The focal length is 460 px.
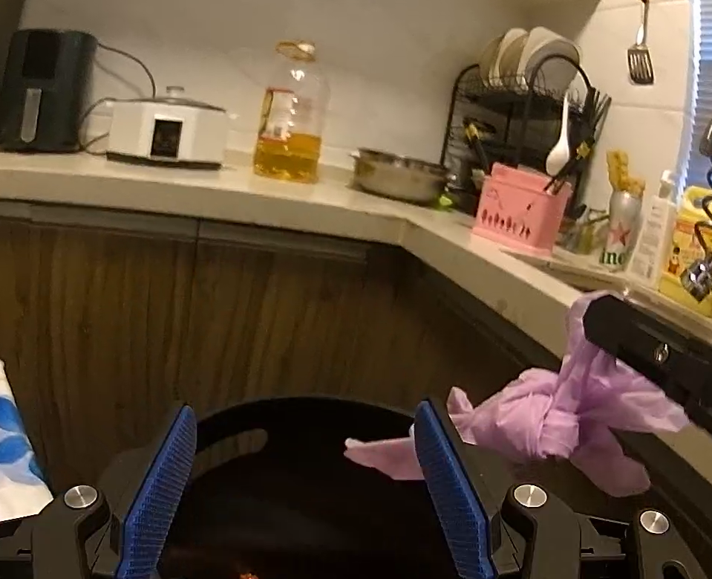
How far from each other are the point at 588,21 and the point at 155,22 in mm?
1225

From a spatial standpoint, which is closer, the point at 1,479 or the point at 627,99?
the point at 1,479

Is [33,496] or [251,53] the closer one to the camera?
[33,496]

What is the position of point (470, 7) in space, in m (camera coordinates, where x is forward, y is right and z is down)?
(1.220, 0.390, -0.900)

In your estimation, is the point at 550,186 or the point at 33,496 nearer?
the point at 33,496

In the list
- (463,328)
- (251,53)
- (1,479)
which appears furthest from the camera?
(251,53)

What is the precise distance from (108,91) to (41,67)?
0.258m

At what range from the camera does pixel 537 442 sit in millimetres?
148

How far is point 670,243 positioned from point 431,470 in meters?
0.899

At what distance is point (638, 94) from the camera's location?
88.5 centimetres

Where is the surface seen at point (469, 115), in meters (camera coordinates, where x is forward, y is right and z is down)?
(1.315, 0.364, -0.539)

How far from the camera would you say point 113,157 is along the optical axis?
0.852m

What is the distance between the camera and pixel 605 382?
15.0 centimetres

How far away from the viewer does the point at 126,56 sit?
0.984m

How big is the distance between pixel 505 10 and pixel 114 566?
1639mm

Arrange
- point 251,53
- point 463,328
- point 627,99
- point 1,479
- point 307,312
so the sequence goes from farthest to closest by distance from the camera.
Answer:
point 251,53
point 627,99
point 307,312
point 463,328
point 1,479

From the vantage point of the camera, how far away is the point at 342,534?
13.06 inches

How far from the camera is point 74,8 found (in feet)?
2.920

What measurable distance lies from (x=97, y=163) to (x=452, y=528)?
862 millimetres

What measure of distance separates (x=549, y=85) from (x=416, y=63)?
0.433m

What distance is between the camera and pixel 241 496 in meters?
0.300

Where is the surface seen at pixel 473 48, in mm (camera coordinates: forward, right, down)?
(1272, 392, -765)

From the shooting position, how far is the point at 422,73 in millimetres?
1258
